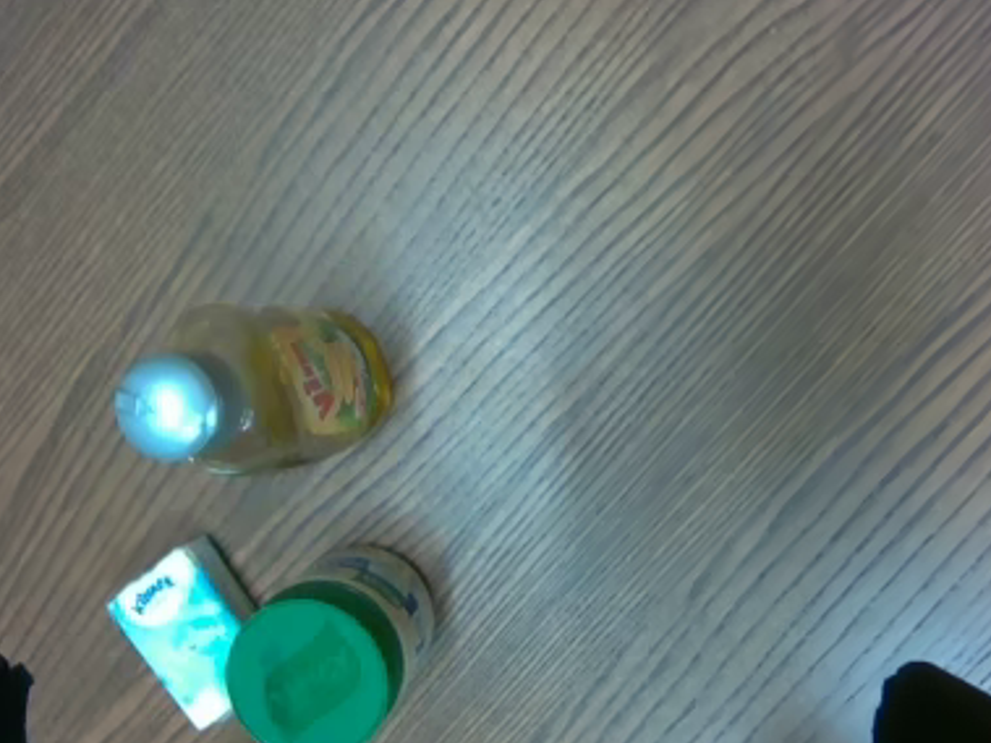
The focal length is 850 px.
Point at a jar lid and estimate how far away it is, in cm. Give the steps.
Location: (309, 686)
Edge pixels: (249, 622), (367, 740)
Size in the image = √((367 − 249)² + (740 − 622)²) = 167 px
True size ≈ 6.4 cm
Distance from the camera = focal length × true size ÷ size in the image = 850 × 6.4 ÷ 167 = 32.6 cm
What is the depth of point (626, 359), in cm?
37.8
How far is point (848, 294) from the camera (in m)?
0.361
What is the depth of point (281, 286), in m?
0.402
